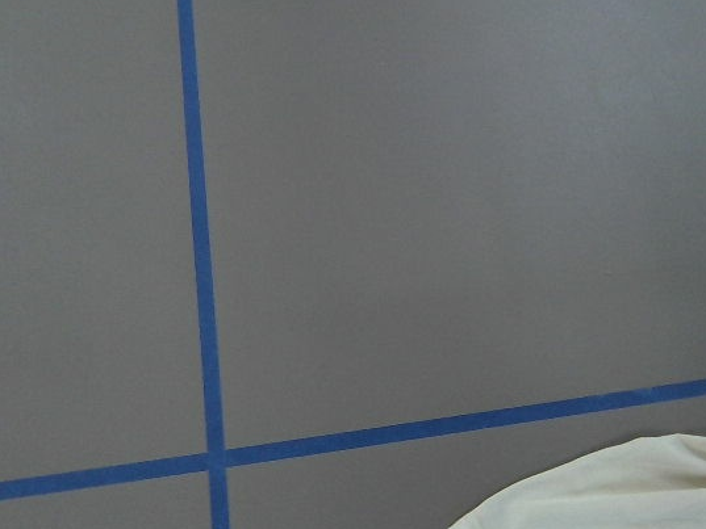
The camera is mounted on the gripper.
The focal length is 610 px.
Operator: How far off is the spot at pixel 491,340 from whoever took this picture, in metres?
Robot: I'd say 0.377 m.
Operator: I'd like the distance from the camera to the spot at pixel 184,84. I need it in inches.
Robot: 16.3 in.
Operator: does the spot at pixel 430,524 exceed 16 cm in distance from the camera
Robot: yes
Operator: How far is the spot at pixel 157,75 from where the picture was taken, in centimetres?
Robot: It's roughly 41.4 cm from the lens.
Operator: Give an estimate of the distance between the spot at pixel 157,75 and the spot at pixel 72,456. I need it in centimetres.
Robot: Around 24.4 cm, point to point.
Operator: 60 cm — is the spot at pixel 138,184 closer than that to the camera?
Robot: yes
